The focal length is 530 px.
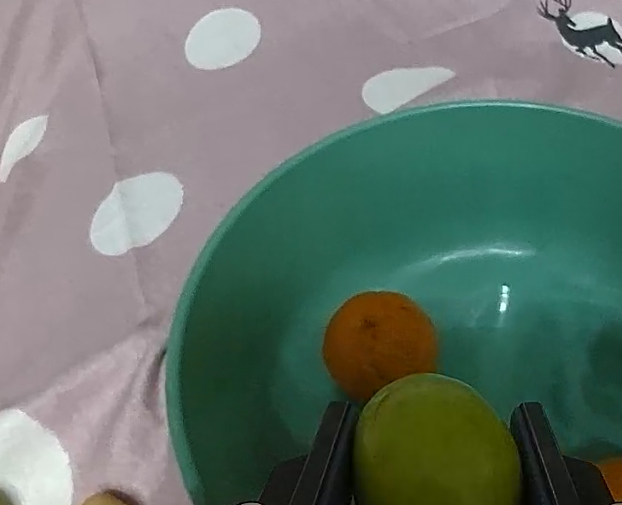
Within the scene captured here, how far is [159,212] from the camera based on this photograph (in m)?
0.32

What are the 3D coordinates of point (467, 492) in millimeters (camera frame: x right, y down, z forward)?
(26, 43, 84)

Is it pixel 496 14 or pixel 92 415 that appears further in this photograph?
pixel 496 14

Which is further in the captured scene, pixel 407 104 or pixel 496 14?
pixel 496 14

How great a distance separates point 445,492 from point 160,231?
256 millimetres

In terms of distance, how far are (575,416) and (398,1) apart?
0.39 m

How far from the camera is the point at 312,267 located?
21.5cm

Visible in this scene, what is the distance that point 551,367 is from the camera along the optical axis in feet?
0.65

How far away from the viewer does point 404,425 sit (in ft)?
0.31

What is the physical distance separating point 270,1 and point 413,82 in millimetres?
177

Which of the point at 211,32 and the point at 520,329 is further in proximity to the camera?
the point at 211,32

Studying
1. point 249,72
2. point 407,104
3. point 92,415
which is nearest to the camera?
point 92,415

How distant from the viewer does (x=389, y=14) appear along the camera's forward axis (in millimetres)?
433

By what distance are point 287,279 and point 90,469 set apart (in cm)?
12.5

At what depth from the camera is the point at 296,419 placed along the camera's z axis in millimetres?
196

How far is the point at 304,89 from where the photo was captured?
15.02 inches

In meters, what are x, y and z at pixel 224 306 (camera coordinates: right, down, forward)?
(-0.030, 0.018, 0.176)

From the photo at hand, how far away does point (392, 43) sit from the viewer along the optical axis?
16.20 inches

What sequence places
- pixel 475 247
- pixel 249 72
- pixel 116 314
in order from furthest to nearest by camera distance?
pixel 249 72 → pixel 116 314 → pixel 475 247

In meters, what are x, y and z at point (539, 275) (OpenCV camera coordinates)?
(0.104, 0.010, 0.224)

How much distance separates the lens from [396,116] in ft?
0.67

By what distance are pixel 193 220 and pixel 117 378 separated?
0.396ft

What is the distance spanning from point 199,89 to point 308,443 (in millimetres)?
309
